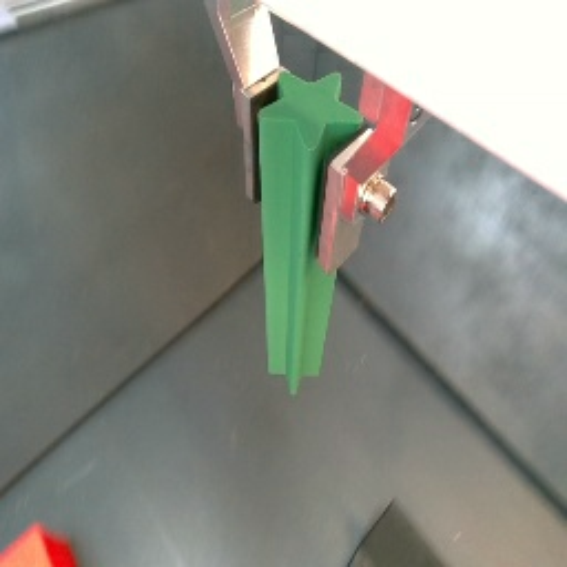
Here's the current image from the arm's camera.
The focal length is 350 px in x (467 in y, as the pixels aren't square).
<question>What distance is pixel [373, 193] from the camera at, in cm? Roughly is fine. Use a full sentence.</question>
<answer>The distance between the lens and pixel [373, 193] is 11 cm.</answer>
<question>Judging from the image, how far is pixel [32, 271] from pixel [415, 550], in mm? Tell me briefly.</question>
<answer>Straight-line distance, pixel [32, 271] to pixel [415, 550]: 318 mm.</answer>
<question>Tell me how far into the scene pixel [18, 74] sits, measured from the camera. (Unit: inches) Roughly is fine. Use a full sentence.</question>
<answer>The estimated depth of pixel [18, 74] from the camera is 10 in.</answer>
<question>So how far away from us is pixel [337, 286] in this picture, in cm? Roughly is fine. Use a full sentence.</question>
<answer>Pixel [337, 286] is at a depth of 38 cm.</answer>
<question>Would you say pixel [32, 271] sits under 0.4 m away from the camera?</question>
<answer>Yes</answer>
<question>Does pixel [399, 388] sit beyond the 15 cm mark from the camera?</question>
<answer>Yes</answer>
